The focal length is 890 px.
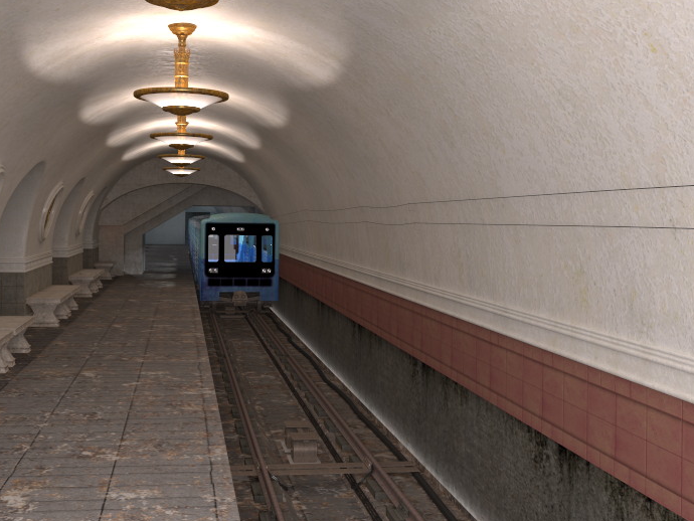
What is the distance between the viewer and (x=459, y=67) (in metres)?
6.78

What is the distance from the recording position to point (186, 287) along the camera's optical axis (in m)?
25.2

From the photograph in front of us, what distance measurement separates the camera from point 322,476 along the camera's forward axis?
35.9 feet

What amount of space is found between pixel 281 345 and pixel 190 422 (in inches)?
440

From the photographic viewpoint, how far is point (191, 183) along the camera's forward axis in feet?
94.0

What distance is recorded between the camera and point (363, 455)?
10997 mm

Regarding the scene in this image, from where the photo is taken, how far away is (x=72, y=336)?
14.5 metres

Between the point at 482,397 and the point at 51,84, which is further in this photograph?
the point at 51,84

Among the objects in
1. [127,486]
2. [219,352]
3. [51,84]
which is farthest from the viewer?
[219,352]

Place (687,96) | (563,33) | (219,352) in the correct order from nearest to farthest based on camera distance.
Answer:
(687,96)
(563,33)
(219,352)

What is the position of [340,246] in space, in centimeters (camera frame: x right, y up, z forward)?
(-12, 25, 1598)

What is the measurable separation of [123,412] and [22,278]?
7468 mm

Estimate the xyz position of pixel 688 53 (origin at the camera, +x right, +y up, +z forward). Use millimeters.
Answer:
(1612, 979, 4275)

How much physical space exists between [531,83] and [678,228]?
146cm

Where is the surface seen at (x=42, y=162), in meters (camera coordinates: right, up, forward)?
(-4.95, 1.59, 14.20)

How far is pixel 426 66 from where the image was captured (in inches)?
288

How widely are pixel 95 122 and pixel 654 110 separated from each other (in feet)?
38.1

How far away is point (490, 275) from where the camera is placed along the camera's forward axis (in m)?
8.32

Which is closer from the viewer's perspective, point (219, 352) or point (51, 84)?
point (51, 84)

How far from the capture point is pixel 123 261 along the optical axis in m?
29.6

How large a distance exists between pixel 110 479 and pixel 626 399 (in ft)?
12.3

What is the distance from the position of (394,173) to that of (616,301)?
197 inches

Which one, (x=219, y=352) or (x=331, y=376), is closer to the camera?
(x=331, y=376)
